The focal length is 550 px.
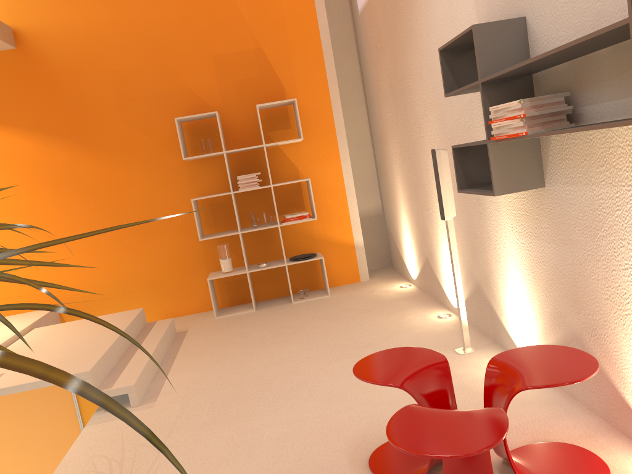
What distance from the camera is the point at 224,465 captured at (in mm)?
2644

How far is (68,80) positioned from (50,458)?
3622 millimetres

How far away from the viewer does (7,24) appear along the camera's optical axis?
17.5 ft

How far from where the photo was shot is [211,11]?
18.1ft

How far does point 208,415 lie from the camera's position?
3.24 m

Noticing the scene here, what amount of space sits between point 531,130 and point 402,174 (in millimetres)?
2955

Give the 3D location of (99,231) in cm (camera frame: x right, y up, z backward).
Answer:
(-30, 1, -77)

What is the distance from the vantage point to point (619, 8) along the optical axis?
6.20ft

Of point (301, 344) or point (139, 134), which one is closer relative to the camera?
point (301, 344)

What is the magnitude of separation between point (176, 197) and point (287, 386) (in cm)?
289

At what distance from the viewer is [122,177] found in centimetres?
561

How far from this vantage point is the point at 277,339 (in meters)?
4.46

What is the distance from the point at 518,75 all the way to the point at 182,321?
418 centimetres

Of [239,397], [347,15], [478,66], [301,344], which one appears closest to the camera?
[478,66]

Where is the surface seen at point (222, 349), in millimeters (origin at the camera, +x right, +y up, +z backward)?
(-761, -916, -4452)

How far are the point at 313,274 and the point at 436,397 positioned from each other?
3.75 metres

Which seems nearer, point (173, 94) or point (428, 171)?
point (428, 171)

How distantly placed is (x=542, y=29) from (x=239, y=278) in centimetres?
414

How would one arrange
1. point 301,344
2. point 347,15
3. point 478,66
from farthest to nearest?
point 347,15 → point 301,344 → point 478,66

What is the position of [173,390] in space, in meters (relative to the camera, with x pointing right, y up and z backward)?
(-0.97, -1.05, -3.74)

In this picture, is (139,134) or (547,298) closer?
(547,298)

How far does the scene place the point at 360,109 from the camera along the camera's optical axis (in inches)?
247

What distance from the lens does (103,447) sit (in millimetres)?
3068
